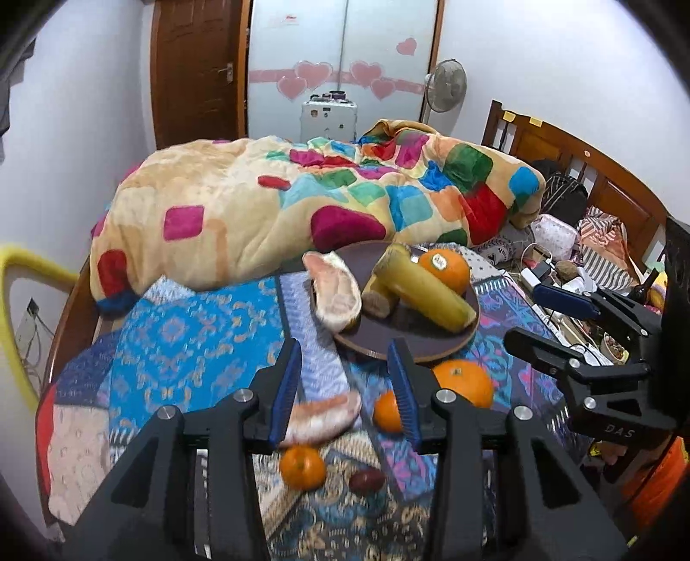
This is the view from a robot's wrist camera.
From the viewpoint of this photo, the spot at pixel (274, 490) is 14 centimeters away.
